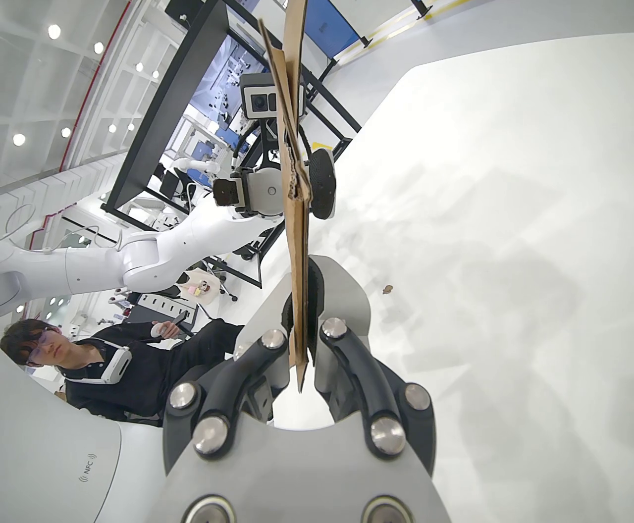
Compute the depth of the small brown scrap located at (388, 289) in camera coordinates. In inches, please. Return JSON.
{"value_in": 11.2}
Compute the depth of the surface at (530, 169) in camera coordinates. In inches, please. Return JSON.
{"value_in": 8.5}
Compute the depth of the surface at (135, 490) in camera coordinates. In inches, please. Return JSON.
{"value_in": 13.2}
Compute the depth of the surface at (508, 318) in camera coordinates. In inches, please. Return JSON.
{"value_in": 7.1}
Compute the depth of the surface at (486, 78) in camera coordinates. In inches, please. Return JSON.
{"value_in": 12.4}
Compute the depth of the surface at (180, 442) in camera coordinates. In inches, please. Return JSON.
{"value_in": 2.4}
